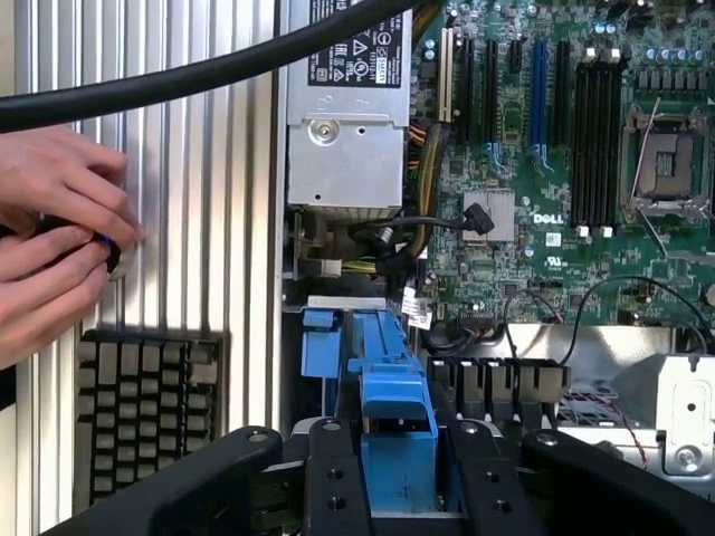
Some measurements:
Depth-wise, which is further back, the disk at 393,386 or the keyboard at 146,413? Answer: I'd go with the keyboard.
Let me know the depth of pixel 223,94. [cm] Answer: It's about 40.4 centimeters away.
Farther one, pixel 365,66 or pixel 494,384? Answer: The more distant is pixel 494,384.
